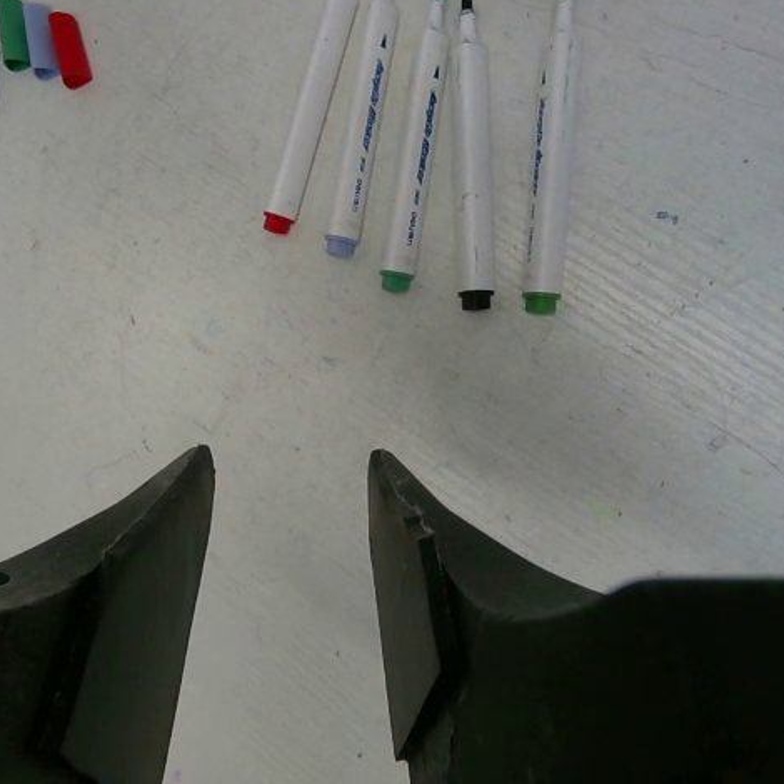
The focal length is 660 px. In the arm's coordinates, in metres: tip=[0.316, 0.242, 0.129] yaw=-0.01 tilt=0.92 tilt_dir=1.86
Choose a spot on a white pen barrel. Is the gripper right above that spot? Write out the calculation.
White pen barrel: at (427, 79)
Where the gripper would land: (405, 431)
Error right in the picture ≈ 0.011 m
Error up in the picture ≈ 0.128 m
Picture right, in the arm's axes = (cos(yaw), sin(yaw)) = (cos(-0.01), sin(-0.01)) = (1.000, -0.010)
Picture up, in the arm's axes = (-sin(yaw), cos(yaw)) = (0.010, 1.000)
Move = error right * picture right + error up * picture up = 0.011 * (1.000, -0.010) + 0.128 * (0.010, 1.000) = (0.012, 0.128) m
New position = tip + move = (0.316, 0.242) + (0.012, 0.128) = (0.328, 0.370) m
Length of the move = sqrt(0.012^2 + 0.128^2) = 0.129 m
Lined up (within 0.02 m)? 0.129 >= 0.02, so no
